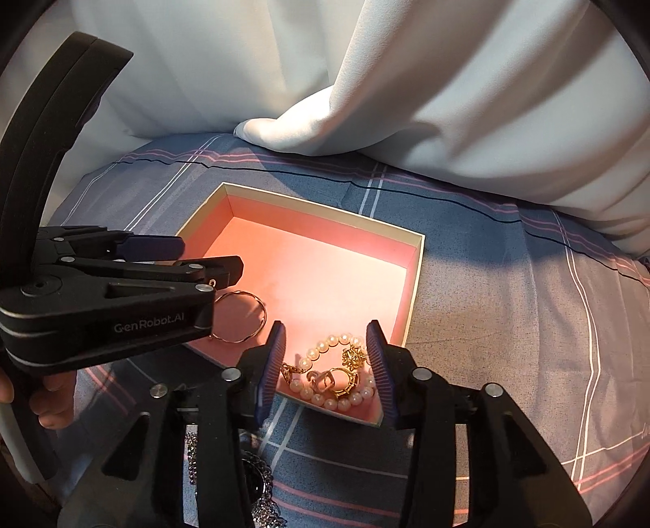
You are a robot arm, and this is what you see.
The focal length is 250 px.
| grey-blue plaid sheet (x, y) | (508,325) |
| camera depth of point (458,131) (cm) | 17.5 |
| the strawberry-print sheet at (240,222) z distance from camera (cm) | No strawberry-print sheet visible |
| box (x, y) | (325,211) |
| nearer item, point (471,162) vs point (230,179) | point (471,162) |
